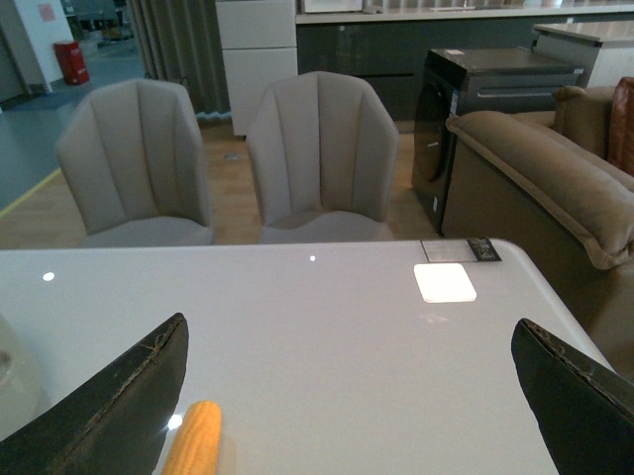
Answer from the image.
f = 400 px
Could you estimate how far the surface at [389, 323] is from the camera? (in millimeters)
approx. 603 mm

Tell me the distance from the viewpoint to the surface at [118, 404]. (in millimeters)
approx. 70 mm

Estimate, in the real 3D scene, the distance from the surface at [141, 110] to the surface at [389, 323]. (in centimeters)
approx. 102.7 cm

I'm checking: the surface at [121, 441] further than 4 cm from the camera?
yes

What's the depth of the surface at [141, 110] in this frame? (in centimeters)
approx. 119.9 cm

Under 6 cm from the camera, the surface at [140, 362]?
no

